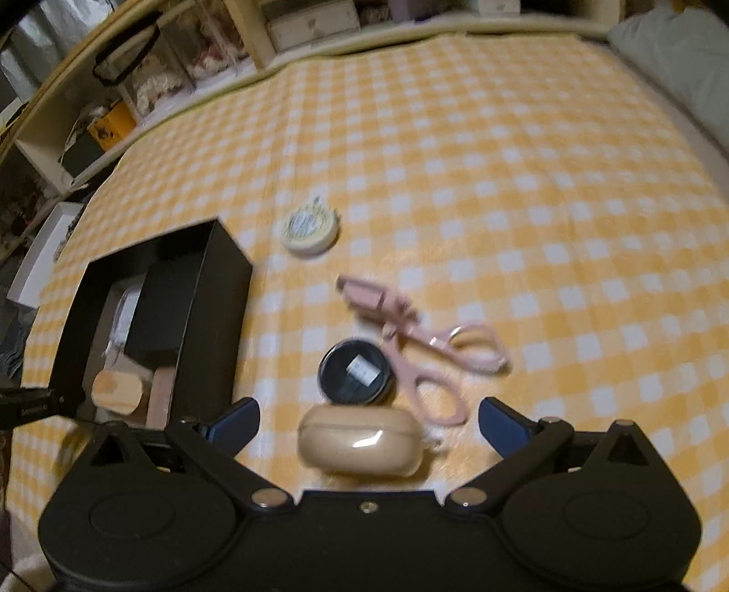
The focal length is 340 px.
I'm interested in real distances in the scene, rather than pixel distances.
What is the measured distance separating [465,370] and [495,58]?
0.451m

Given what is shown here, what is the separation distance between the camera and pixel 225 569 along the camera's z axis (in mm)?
36

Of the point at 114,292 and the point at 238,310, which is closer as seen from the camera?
the point at 238,310

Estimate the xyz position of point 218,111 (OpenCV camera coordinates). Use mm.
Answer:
(-266, -353, 464)

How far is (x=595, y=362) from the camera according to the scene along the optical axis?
19.0 centimetres

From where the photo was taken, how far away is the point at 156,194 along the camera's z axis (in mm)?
399

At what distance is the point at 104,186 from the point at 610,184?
2.658 feet

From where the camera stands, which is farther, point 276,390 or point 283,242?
point 283,242

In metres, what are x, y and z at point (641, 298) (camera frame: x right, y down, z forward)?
(0.204, -0.013, 0.197)

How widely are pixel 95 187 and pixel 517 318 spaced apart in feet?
3.207

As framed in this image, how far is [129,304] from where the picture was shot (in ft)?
1.016

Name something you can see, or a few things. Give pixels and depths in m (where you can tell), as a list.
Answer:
- round black tin [356, 371]: 0.217 m
- cream round tin [310, 225]: 0.287 m
- grey cushion [674, 50]
- beige rounded case [360, 439]: 0.163 m

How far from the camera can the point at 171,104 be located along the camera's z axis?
0.545 meters

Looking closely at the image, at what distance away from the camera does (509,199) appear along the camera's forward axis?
26.3cm

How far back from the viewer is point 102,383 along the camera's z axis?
247 mm

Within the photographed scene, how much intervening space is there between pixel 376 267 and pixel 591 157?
24.7 centimetres

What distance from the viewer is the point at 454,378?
0.214 metres

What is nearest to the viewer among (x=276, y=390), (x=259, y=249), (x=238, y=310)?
(x=276, y=390)
